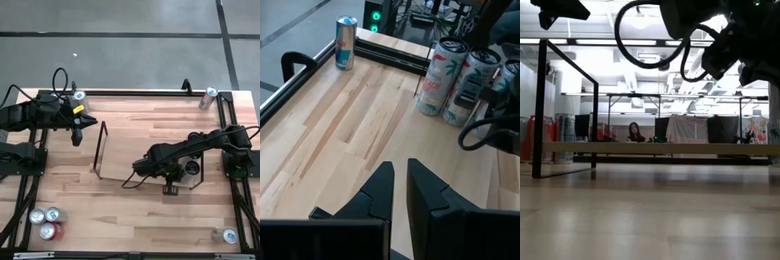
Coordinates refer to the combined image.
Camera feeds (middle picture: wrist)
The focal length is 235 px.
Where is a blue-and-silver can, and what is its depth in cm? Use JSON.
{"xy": [345, 43], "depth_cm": 61.8}
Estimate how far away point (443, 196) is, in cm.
6.8
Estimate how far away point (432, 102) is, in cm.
48.4
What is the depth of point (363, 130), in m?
0.53
